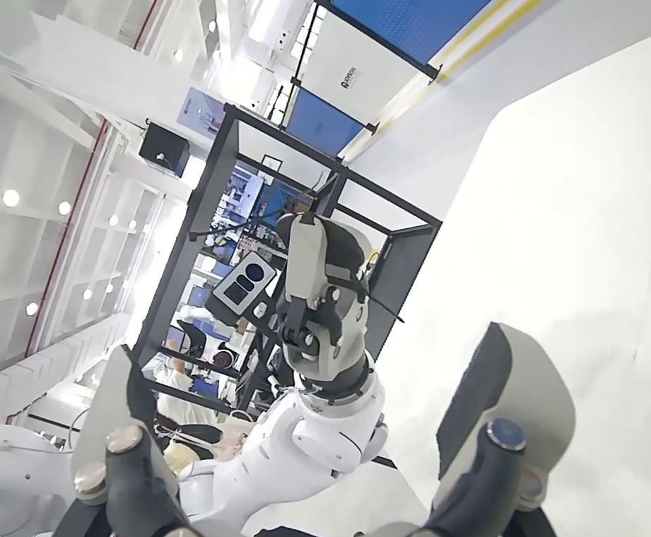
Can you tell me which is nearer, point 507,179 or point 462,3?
point 507,179

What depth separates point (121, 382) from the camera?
0.090 meters

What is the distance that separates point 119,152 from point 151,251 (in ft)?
4.715

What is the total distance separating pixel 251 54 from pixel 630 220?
18.610 ft

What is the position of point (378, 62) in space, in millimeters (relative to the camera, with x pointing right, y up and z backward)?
(453, 1781, -3088)

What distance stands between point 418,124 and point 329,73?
3.864ft

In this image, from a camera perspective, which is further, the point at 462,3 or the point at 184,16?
the point at 184,16

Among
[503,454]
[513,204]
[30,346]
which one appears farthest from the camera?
[30,346]

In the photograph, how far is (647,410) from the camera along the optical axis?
8.99 inches

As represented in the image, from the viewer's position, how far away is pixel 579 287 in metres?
0.328

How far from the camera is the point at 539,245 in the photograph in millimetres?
400

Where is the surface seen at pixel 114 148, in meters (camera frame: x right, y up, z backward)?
(-2.640, 1.482, -4.226)

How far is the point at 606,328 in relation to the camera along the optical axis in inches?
11.24

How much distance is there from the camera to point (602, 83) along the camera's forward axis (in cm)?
42.0

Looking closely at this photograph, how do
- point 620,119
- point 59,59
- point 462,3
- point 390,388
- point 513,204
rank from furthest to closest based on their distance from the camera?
point 59,59 > point 462,3 > point 390,388 > point 513,204 > point 620,119

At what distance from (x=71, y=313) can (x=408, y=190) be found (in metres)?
4.864

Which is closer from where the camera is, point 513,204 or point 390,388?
point 513,204

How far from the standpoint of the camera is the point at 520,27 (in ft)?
6.526

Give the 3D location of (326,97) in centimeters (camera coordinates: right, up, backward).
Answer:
(0.0, 178.8, -375.2)

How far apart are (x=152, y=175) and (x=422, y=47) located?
143.02 inches

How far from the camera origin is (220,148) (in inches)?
34.82

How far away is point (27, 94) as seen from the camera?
302.4 cm

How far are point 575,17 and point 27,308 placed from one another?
567.3cm
